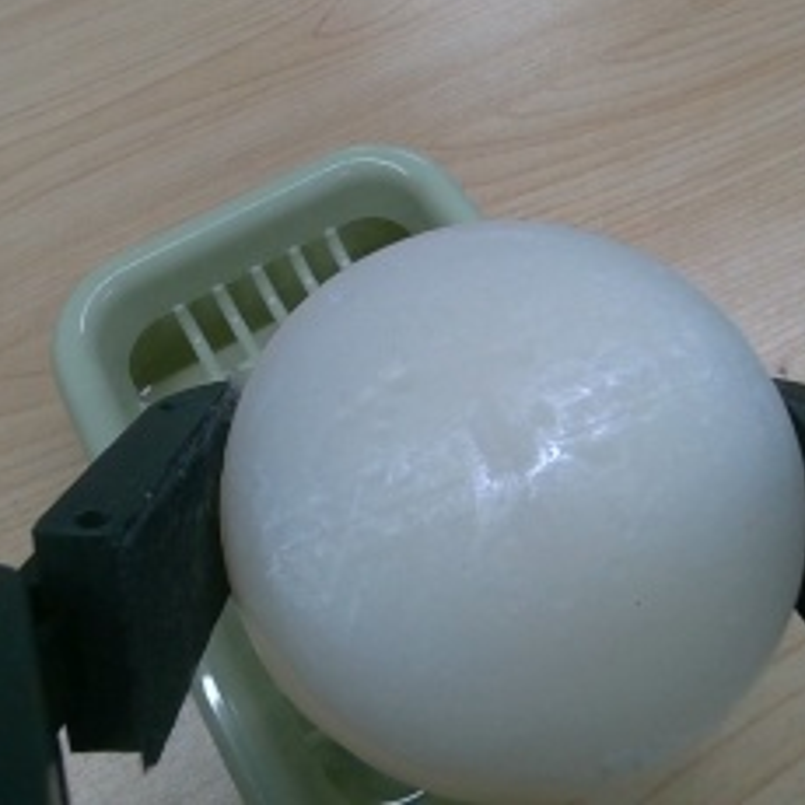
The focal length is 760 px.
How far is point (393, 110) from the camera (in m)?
0.200
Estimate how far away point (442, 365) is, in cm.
7.4
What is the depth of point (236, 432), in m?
0.082
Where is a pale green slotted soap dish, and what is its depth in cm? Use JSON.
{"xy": [169, 316], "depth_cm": 15.3}
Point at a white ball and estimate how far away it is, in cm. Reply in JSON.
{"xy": [516, 481], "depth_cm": 6.9}
